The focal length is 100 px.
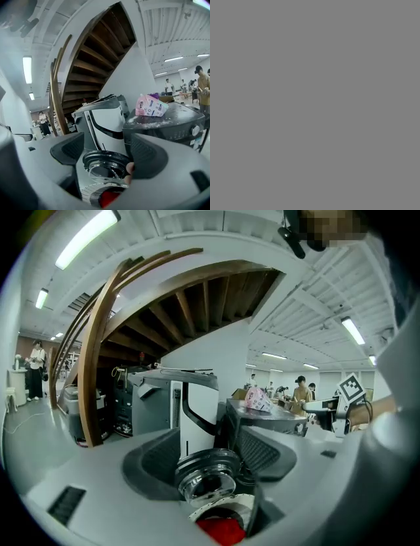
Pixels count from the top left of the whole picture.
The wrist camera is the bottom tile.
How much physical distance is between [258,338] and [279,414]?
3.156m

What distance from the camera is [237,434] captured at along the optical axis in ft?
1.832

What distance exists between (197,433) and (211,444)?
18.7 centimetres

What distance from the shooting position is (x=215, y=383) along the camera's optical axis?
2.549 feet

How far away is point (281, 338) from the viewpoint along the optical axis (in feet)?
8.597

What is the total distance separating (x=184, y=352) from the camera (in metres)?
1.895

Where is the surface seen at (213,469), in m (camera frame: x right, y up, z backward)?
(0.021, -0.449, -0.393)

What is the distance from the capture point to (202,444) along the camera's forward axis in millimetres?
670

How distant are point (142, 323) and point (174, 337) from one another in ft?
1.966

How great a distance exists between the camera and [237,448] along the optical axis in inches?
21.88

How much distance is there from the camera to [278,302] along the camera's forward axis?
1.118m

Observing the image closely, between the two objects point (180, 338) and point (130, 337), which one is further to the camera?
point (180, 338)

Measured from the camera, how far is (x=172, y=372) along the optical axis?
2.193 feet

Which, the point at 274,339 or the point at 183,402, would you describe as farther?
the point at 274,339

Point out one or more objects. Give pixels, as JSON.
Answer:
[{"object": "garment", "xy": [223, 530]}, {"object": "door", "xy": [206, 476]}]

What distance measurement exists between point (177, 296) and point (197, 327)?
3.110 ft

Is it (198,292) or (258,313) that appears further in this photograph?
(258,313)

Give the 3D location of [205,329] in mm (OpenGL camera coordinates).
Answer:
(-69, 936, -1741)
